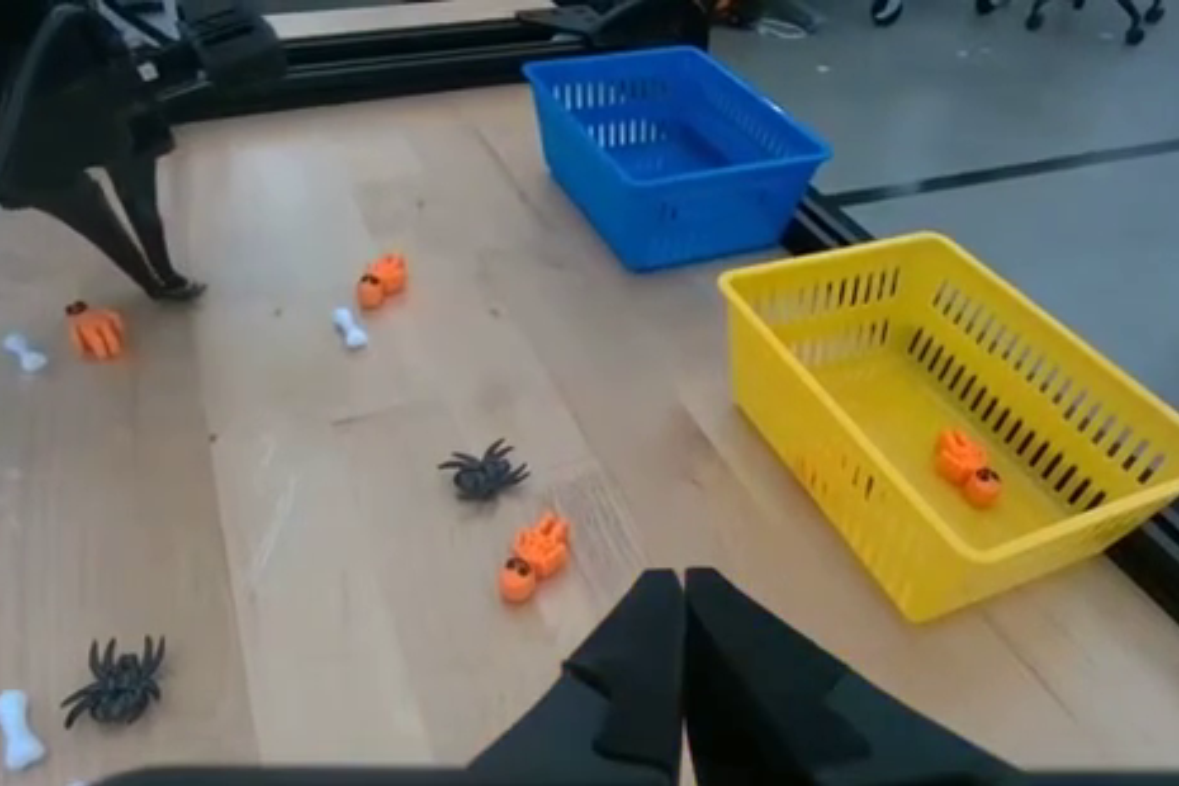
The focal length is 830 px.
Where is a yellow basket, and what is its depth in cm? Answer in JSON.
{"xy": [891, 346], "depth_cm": 37.7}
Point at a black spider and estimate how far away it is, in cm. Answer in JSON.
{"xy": [120, 693], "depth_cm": 24.9}
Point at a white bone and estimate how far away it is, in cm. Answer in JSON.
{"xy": [8, 708], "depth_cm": 24.3}
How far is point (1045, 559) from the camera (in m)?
0.270
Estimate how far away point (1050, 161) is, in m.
2.500
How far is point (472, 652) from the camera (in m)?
0.273
